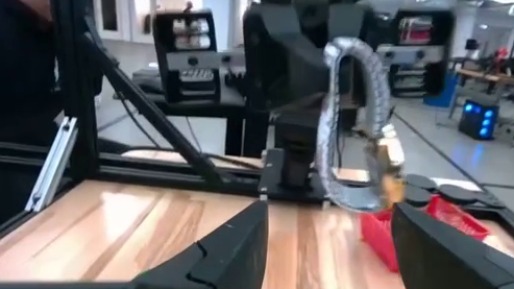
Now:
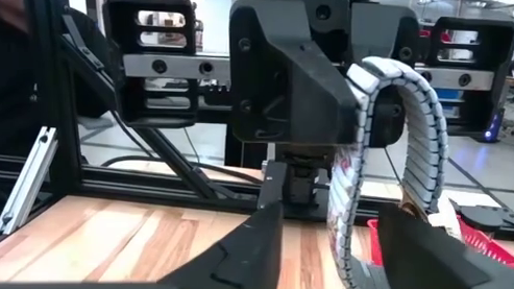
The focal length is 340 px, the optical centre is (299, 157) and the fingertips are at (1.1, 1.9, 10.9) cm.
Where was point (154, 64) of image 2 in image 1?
[189, 59]
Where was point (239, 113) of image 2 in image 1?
[253, 89]
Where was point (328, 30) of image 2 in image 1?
[314, 25]
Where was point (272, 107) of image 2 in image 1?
[276, 85]
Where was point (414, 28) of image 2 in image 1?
[376, 20]
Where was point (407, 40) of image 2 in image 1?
[370, 28]
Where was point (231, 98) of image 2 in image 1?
[246, 80]
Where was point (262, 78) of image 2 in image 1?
[267, 64]
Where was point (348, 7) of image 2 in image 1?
[327, 8]
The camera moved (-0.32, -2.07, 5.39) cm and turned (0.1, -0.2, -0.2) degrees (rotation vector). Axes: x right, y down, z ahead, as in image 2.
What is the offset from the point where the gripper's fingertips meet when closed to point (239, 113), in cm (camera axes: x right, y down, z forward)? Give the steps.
Match in image 1: (253, 89)
Lens distortion: small
With the camera's turn undone = (253, 89) rotated by (-0.1, 0.2, 0.2) degrees = (254, 89)
Disparity in y = 89 − 113 = -24 px
Pixels from centre = 89 − 157 = -68 px
Depth = (focal length × move down − pixels from centre × move ahead) / disparity = (340 × (-2.07) − (-68) × 5.39) / (-24) = (-703.8 − (-366.52)) / (-24) = -337.28 / (-24) = 14.1 cm
Right of the camera = (x − centre x) × depth / focal length = (239 − 299) × 14.1 / 340 = -2.5 cm
Down from the camera = (y − centre y) × depth / focal length = (113 − 157) × 14.1 / 340 = -1.8 cm
From the fingertips = (right, down, depth) − fingertips = (-2.5, -1.8, 14.1) − (1.1, 1.9, 10.9) = (-3.6, -3.7, 3.2) cm
Would the fingertips close on that exact spot? no
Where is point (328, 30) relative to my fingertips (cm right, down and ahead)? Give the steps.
Match in image 1: (314, 25)
Lens distortion: small, but the point shifts too little to triangulate reliably
Depth by eye ≈ 15.4 cm
Right of the camera = (x − centre x) × depth / focal length = (328 − 299) × 15.4 / 340 = 1.3 cm
Down from the camera = (y − centre y) × depth / focal length = (30 − 157) × 15.4 / 340 = -5.8 cm
From the fingertips = (right, down, depth) − fingertips = (1.3, -5.8, 15.4) − (1.1, 1.9, 10.9) = (0.2, -7.7, 4.5) cm
Would the fingertips close on that exact spot? no
